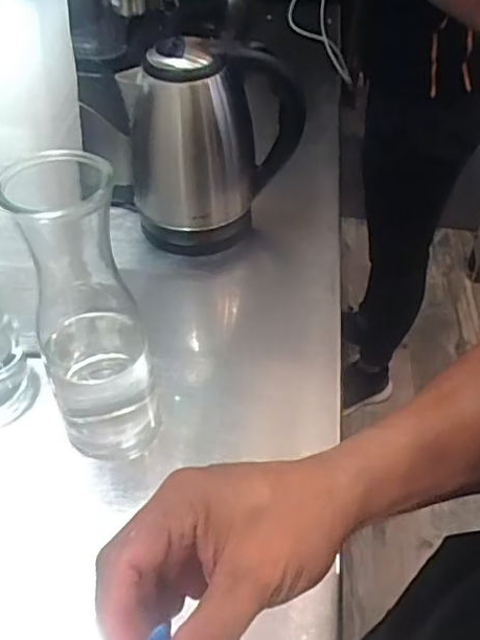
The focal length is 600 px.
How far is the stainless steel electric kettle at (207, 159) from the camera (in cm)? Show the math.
Endpoints: (215, 39), (215, 253)
True size ~ 27.6 cm
Size in the image = 253 - 39 = 214 px
Depth = focal length * true size / size in the image = 600 * 27.6 / 214 = 77.4 cm
